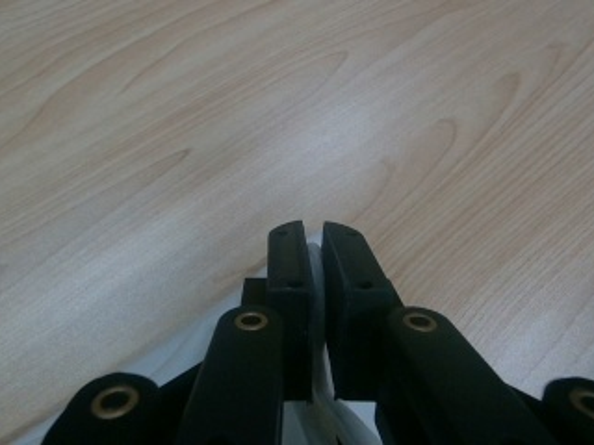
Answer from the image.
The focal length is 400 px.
> ok so the spot at pixel (424, 32) and the spot at pixel (34, 119), which one is further away from the camera in this shot
A) the spot at pixel (424, 32)
B) the spot at pixel (34, 119)
A
> ok so the spot at pixel (195, 43) and the spot at pixel (127, 303), which one is further away from the camera in this shot
A) the spot at pixel (127, 303)
B) the spot at pixel (195, 43)
B
> ok so the spot at pixel (188, 297) and the spot at pixel (201, 123), which one is further away from the camera in this shot
A) the spot at pixel (188, 297)
B) the spot at pixel (201, 123)
B
> What is the distance between the spot at pixel (195, 43) and the spot at pixel (388, 101), measured point to point?
A) 104 mm
B) 204 mm
C) 403 mm
D) 793 mm
A
> What's the range from the camera to the spot at pixel (388, 101)?
A) 349 mm
B) 206 mm
B
